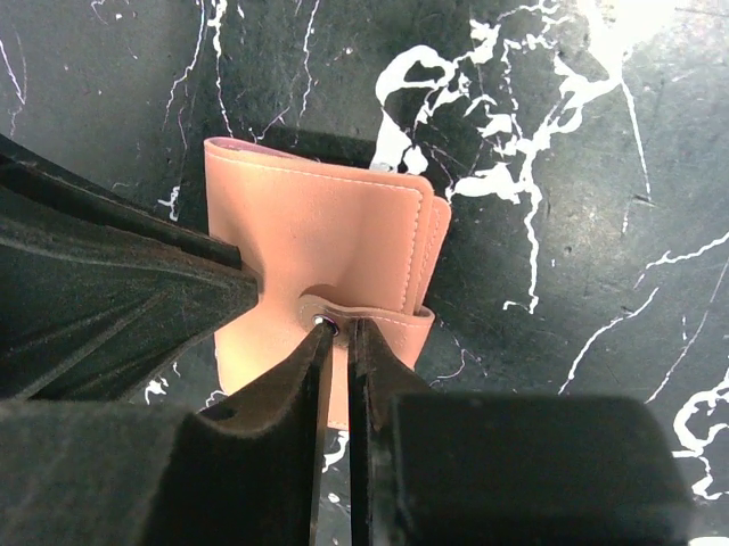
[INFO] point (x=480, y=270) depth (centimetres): 14.8
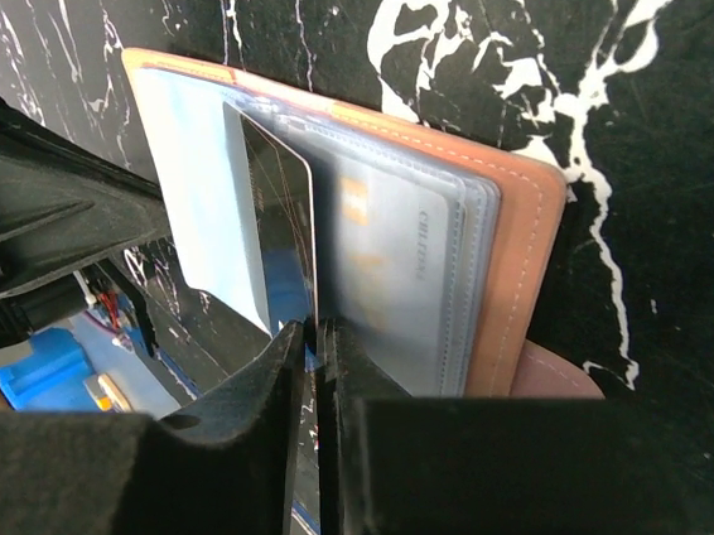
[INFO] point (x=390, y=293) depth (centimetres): 12.6
